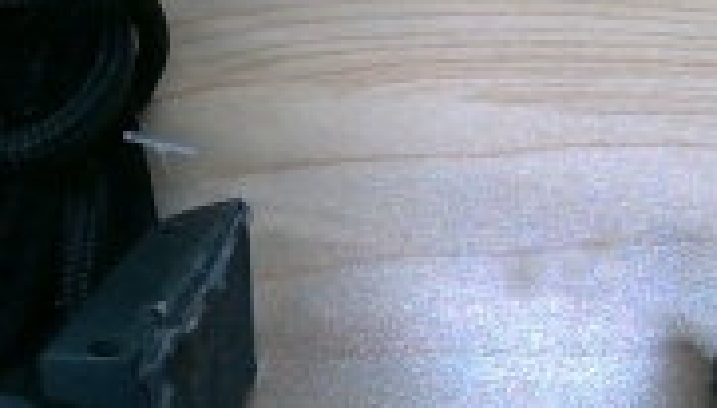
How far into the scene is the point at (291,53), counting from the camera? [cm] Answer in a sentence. The distance between the lens and the point at (291,53) is 14 centimeters.
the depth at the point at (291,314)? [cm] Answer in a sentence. Relative to the camera, the point at (291,314) sits at a depth of 12 centimeters.
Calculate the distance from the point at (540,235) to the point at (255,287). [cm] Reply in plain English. Straight-line distance, the point at (540,235) to the point at (255,287): 4 centimeters.
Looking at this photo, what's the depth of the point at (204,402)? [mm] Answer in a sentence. The camera is separated from the point at (204,402) by 78 millimeters.
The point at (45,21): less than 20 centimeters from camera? yes
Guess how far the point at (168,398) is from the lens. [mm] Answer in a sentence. From the viewpoint of this photo, the point at (168,398) is 69 millimeters away.
